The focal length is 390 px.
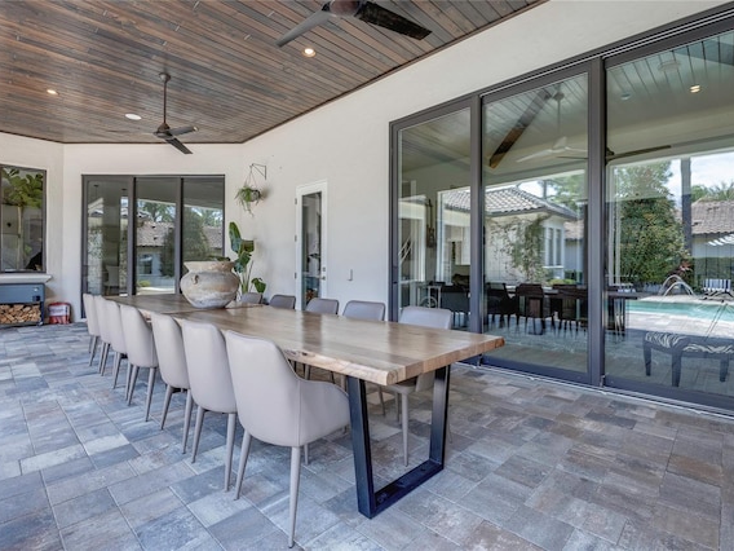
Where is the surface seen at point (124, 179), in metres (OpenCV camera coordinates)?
(-4.51, -1.80, 7.49)

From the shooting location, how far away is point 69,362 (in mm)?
4388

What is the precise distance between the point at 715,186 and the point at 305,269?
15.9 ft

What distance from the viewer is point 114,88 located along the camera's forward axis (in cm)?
510

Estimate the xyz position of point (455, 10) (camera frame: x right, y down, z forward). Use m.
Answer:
(0.80, -2.37, 3.52)

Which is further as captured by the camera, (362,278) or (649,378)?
(362,278)

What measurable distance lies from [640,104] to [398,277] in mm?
2909

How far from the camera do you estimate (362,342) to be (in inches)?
75.6

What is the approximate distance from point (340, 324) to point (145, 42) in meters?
3.71

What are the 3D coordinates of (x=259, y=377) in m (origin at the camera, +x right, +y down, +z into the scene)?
(-0.43, 0.41, 1.59)

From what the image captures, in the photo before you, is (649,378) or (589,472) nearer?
(589,472)

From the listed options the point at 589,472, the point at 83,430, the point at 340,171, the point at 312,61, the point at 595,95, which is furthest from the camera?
the point at 340,171

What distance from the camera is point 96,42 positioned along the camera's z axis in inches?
160

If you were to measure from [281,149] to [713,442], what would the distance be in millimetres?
6169

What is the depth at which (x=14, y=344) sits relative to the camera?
17.5 ft

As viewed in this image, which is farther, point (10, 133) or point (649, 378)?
point (10, 133)

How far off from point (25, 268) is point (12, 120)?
2.43 metres

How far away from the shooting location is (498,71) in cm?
374

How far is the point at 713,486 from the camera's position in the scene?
1.86 meters

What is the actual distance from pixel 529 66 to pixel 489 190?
1156 millimetres

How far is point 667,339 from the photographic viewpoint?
3.28m

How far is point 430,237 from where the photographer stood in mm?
4544

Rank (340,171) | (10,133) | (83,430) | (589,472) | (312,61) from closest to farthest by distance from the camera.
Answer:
(589,472) → (83,430) → (312,61) → (340,171) → (10,133)
